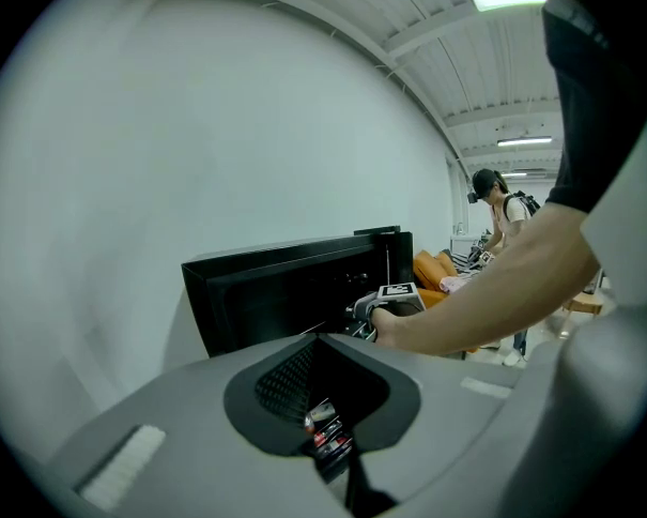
Please compute the straight-line distance between point <345, 245> and point <400, 136>. Answer in centimeters. Answer in JSON.
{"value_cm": 153.5}
how far between point <407, 164> and point <445, 191>
Answer in centimeters. Answer in JSON.
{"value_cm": 146.7}
How much further away from here is point <465, 208> than point <407, 164> in centimeters? Answer in JSON.
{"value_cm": 194.6}
For point <263, 161> and point <335, 145>, which is farther from the camera? Answer in JSON.
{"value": "point <335, 145>"}
Next, the distance between point <335, 145> and point <263, 161>. Answer in centimeters. Answer in JSON.
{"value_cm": 41.1}
What's the camera's distance to point <445, 191> in centimeters? Answer in JSON.
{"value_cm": 209.5}
Report the depth value at point <400, 136>. Answer in centimeters. Answer in JSON.
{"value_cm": 116.0}
distance camera point <345, 245>
Answer in centimeters. Answer in JSON.
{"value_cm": 28.0}
